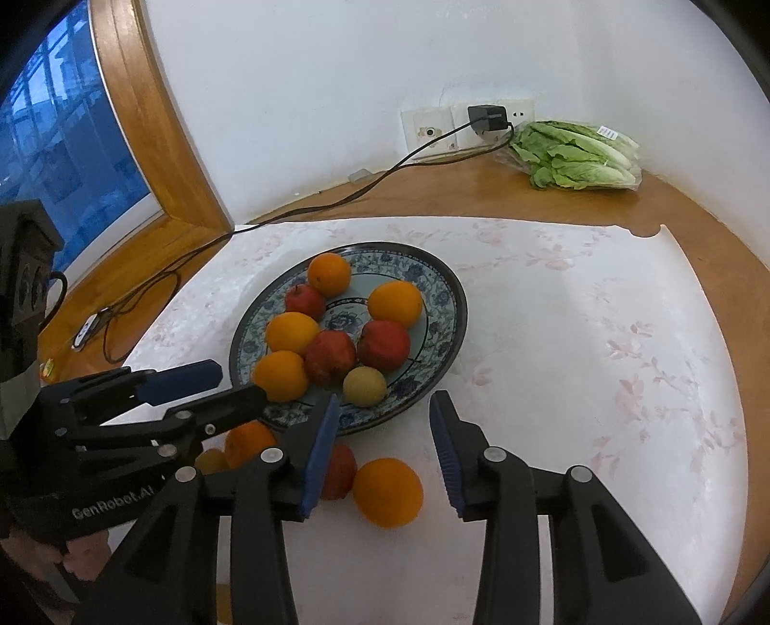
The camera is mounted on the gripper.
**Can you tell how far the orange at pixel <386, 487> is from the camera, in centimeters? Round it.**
11 centimeters

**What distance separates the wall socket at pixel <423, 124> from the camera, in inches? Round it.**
16 inches

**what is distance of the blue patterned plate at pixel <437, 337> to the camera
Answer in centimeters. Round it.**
18 centimeters

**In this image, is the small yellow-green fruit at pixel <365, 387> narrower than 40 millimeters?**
yep

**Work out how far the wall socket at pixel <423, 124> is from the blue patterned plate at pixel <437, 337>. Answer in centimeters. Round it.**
41 centimeters

